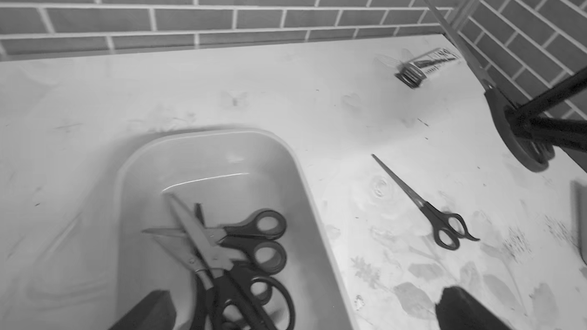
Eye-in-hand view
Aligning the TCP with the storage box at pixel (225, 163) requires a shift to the left.
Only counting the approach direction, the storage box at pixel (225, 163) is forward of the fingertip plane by 20 cm.
